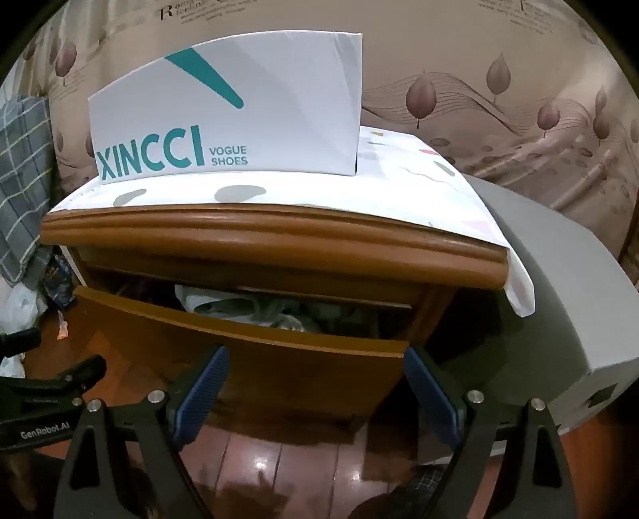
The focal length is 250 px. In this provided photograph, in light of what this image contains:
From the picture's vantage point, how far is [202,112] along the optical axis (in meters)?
0.14

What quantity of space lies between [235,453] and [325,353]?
0.40 meters

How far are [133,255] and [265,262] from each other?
15.1cm

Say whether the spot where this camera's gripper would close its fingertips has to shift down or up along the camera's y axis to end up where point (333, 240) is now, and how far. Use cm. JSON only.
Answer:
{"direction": "up", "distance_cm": 5.4}

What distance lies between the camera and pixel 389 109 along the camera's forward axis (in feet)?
1.24

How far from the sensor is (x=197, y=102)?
0.450 feet

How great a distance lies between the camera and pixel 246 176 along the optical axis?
0.16 m

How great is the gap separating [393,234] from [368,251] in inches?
0.62

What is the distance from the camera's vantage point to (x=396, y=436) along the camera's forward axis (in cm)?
41.9

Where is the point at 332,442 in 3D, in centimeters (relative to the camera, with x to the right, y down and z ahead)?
(3.7, 34.3, 41.5)

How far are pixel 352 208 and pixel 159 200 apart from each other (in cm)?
12.5

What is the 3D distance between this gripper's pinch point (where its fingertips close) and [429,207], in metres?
0.10

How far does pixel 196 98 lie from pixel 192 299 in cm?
17.9

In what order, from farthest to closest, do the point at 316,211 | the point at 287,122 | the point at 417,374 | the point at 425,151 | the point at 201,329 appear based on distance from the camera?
the point at 425,151 > the point at 201,329 > the point at 287,122 > the point at 316,211 > the point at 417,374

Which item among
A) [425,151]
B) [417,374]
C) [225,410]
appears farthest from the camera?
[225,410]

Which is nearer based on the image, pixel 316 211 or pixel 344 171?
pixel 316 211

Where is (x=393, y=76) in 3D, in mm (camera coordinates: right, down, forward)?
(143, -360, 321)

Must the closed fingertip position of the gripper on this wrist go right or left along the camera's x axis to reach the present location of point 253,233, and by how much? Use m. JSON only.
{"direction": "left", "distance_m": 0.034}

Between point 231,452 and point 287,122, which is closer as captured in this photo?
point 287,122

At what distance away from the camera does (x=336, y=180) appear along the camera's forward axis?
161mm

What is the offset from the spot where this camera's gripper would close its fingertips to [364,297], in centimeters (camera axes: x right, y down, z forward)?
(3.6, -1.9, 5.6)

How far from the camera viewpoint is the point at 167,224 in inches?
5.05

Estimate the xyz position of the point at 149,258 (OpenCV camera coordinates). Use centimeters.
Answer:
(-14.6, -1.4, 18.2)

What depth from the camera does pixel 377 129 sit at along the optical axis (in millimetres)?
394

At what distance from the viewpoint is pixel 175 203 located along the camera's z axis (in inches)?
5.08

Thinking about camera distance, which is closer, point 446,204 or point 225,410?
point 446,204

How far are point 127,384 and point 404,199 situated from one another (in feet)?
2.35
